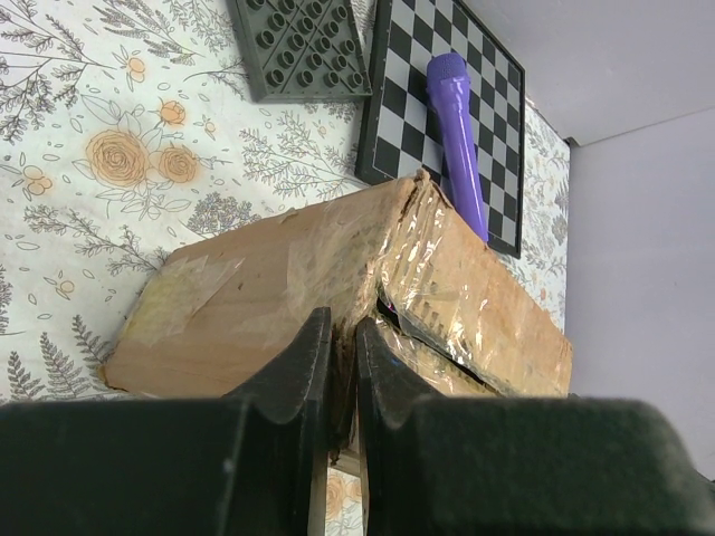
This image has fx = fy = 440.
**Is the separation between the point at (246, 246) and the camera under 10 cm? Return JSON.**
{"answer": false}

**Is the point at (503, 306) farther from the camera than the point at (266, 360), or is it the other way around? Return JSON.**
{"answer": "point at (503, 306)"}

**The point at (211, 346): more than 30 cm from the lens or not? Return JSON.**
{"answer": false}

**How far off is the point at (444, 176) from whoever took this picture in centimetres? Return JSON.**
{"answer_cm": 51.4}

